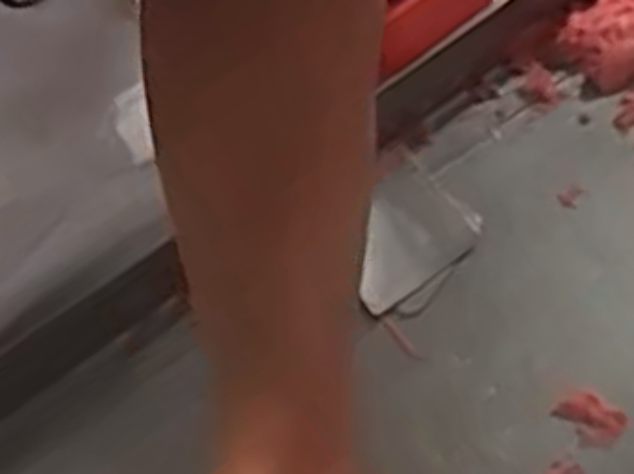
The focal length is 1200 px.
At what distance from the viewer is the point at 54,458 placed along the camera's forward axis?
69.0 cm

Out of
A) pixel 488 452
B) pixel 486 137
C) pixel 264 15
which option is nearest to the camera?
pixel 264 15

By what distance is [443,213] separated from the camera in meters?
0.735

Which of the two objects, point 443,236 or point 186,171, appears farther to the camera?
point 443,236

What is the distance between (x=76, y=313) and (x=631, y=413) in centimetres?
33.2

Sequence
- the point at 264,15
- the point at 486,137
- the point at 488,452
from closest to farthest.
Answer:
the point at 264,15, the point at 488,452, the point at 486,137

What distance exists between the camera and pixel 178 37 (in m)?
0.431

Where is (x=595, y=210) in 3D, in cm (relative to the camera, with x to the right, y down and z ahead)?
(17.4, -1.6, 73.9)

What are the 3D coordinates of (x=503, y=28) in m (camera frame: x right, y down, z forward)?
(0.128, -0.143, 0.814)

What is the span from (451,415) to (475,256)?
0.101m

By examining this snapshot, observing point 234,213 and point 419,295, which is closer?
point 234,213

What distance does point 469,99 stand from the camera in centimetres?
78.0

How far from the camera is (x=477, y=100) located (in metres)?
0.778

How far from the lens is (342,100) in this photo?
0.413m

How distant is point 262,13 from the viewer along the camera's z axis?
415 mm

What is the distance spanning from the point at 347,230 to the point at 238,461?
0.090 metres

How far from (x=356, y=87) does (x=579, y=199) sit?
36.5cm

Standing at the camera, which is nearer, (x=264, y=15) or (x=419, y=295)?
(x=264, y=15)

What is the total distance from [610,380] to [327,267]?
31.9 cm

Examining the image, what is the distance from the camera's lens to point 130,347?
2.337 ft

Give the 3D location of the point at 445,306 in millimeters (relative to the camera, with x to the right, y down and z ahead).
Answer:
(76, 41, 708)

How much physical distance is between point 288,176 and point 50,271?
9.54 inches

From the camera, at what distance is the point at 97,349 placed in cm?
73.0
